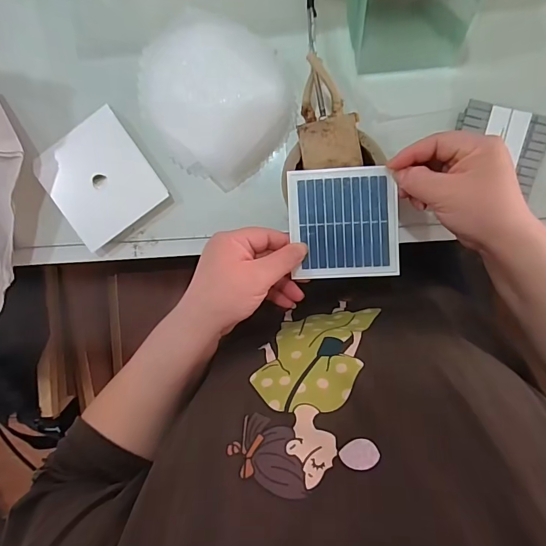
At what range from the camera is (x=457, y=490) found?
8.26 inches

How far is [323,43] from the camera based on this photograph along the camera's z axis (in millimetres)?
394

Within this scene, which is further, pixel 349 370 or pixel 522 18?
pixel 522 18

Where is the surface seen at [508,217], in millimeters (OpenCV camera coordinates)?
(175, -41, 296)

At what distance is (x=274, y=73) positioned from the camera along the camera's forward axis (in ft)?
1.223

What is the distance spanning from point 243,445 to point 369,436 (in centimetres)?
8.1

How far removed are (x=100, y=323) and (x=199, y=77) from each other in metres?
0.496

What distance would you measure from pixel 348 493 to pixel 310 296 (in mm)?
258

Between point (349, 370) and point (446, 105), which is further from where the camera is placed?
point (446, 105)

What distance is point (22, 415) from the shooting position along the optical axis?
62.8 centimetres

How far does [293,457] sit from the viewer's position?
24.9cm

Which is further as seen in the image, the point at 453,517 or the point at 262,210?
the point at 262,210

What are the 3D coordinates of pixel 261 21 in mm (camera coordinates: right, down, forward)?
(-10, -237, 391)

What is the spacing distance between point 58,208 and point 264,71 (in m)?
0.240

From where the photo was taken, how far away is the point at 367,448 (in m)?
0.247

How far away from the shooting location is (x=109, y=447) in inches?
13.51

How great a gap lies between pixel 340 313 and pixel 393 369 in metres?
0.117

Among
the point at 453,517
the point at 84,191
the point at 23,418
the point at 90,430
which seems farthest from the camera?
the point at 23,418

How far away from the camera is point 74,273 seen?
0.675m

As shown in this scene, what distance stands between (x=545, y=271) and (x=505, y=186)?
0.224 ft

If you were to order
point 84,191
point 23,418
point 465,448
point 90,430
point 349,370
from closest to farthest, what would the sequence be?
1. point 465,448
2. point 349,370
3. point 90,430
4. point 84,191
5. point 23,418

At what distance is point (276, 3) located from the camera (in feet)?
1.279

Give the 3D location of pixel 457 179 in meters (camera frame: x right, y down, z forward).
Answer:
(0.140, -0.071, 0.305)
